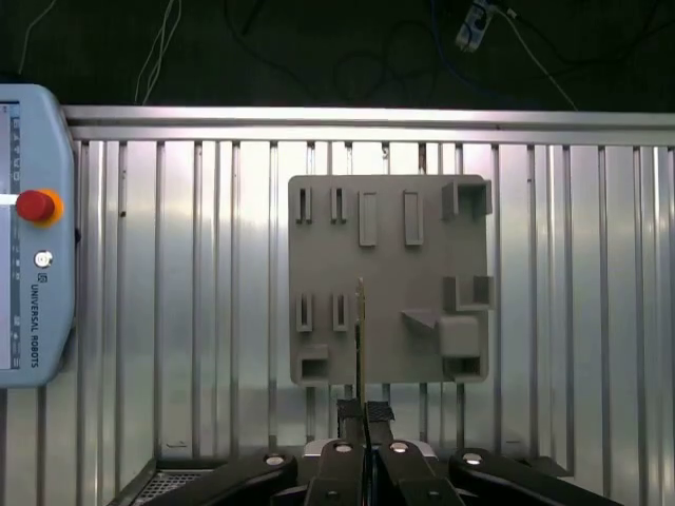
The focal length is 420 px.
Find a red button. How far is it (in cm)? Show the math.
Location: (34, 205)
Endpoints: (35, 191), (35, 221)
Span in pixels = 221 - 191 = 30 px
True span ≈ 2.8 cm
Distance = focal length * true span / span in pixels = 420 * 2.8 / 30 = 39.2 cm
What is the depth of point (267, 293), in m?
0.44
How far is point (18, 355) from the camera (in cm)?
39.9
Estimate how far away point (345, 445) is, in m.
0.12
